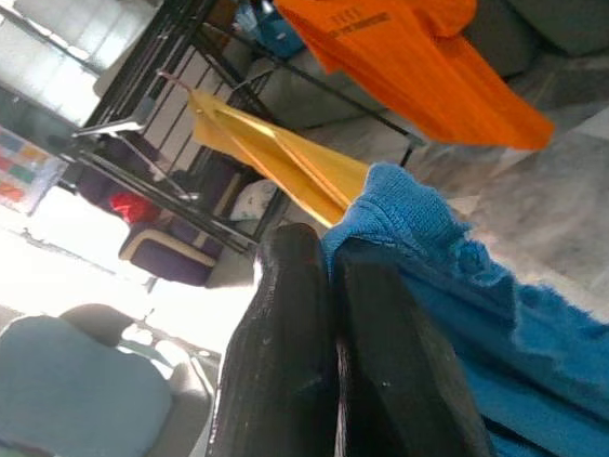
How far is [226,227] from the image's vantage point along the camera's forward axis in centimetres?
131.2

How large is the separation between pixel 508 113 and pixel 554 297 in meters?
0.97

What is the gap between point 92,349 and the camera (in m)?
1.01

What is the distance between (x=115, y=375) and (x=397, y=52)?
970 mm

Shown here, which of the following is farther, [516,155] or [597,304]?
[516,155]

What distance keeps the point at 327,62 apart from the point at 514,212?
1.882ft

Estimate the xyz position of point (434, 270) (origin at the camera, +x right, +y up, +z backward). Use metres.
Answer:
(0.028, -0.009, -0.096)

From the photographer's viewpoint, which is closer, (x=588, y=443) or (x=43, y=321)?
(x=588, y=443)

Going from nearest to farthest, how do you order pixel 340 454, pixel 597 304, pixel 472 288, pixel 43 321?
pixel 340 454, pixel 472 288, pixel 597 304, pixel 43 321

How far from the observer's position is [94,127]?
98.7cm

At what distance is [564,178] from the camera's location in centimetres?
96.7

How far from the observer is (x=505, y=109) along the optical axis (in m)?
0.96

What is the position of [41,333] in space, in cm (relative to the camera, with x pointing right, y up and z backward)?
(-60.9, -24.2, -98.9)

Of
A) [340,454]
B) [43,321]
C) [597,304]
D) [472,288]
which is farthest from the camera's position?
[43,321]

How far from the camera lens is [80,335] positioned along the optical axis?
101.8 centimetres

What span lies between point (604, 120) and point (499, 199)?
0.27 meters

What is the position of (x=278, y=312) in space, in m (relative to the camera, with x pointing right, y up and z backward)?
(-0.004, -0.013, -0.069)

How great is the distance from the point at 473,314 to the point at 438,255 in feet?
0.06

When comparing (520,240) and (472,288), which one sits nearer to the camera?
(472,288)

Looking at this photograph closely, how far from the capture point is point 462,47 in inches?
34.99

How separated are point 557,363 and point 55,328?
112.6 centimetres

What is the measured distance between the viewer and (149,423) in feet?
3.29

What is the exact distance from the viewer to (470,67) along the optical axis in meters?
0.91
